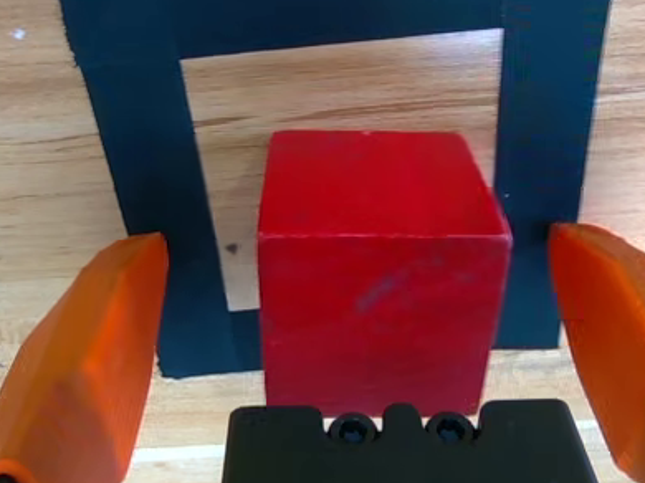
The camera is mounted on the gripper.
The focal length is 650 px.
Along the camera's viewing axis, the rectangular block @ (382, 296) is 10.5 centimeters out.
Of the point at (566, 392) and the point at (523, 90), the lower depth value goes to the point at (523, 90).
The camera's distance to the point at (273, 47) comes out to 12.5 centimeters.
The z-distance from the camera to the point at (341, 295) is 10.5 centimeters.
The scene depth at the point at (349, 95) is 13.0 centimeters.
The actual distance between the point at (273, 47) and the rectangular block @ (382, 296) is close to 5.4 centimeters.
The 3D distance between the point at (523, 90) and the point at (341, 295) comes to 6.0 centimeters.
The range from the camera to the point at (546, 376) is 17.3 centimeters.
